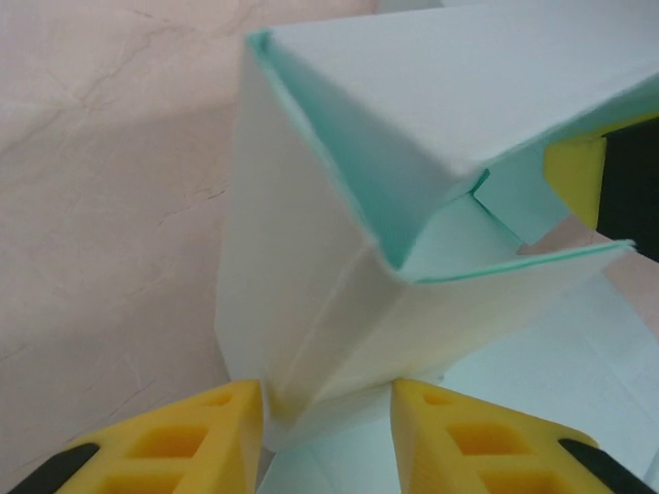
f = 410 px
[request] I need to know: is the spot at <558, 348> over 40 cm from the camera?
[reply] No
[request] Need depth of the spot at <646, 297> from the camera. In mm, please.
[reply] 213 mm
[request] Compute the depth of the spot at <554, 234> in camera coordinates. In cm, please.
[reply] 21.5 cm
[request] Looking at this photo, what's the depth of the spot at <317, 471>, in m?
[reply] 0.139 m
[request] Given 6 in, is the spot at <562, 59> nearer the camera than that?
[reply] Yes
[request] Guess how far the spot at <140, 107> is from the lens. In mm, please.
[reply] 185 mm
